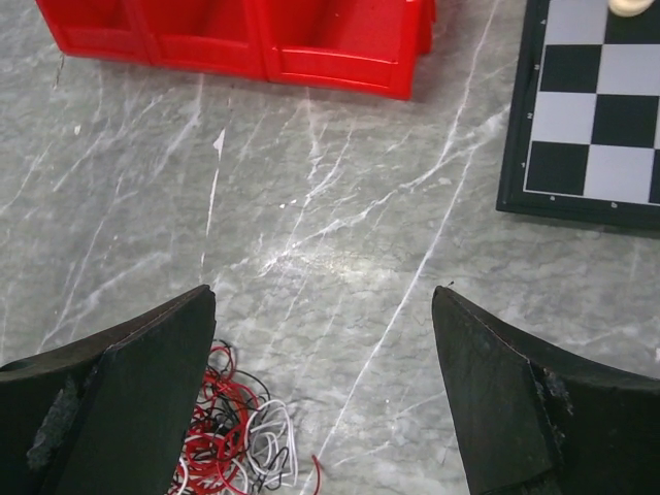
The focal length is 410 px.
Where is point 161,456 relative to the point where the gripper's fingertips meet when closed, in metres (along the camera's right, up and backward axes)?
(-0.040, -0.036, 0.046)

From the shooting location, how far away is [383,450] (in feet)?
0.936

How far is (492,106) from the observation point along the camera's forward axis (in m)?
0.303

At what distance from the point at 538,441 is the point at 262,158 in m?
0.319

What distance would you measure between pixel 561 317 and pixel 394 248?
122 mm

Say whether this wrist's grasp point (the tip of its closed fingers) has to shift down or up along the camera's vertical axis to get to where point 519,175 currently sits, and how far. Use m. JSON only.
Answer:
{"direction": "up", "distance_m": 0.065}

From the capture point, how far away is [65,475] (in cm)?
7.1

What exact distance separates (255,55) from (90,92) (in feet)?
0.735

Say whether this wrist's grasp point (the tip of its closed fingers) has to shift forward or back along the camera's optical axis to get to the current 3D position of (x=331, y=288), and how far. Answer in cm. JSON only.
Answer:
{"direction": "forward", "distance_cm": 16.6}

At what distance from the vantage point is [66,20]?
15.32 inches

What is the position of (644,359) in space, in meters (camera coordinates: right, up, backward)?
(0.191, -0.071, -0.251)

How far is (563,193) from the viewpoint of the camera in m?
0.261

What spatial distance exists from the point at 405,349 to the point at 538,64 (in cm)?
22.1

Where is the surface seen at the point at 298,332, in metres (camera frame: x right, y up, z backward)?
(-0.031, -0.068, -0.317)

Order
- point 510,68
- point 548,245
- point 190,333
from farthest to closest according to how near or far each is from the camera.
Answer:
point 510,68 → point 548,245 → point 190,333

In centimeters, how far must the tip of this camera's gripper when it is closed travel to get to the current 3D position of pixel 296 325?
17.7

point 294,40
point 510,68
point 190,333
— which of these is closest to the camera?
point 190,333

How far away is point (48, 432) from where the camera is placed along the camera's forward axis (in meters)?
0.064

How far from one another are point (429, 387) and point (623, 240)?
0.162 m

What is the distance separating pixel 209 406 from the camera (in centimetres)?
32.1

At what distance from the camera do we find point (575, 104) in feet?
0.879

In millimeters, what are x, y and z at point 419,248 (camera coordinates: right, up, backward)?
(60, -2, -301)

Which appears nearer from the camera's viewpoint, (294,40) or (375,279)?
(375,279)

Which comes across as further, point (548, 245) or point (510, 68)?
point (510, 68)

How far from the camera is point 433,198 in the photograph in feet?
0.999

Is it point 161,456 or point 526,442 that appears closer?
point 526,442

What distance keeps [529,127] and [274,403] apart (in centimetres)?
27.4
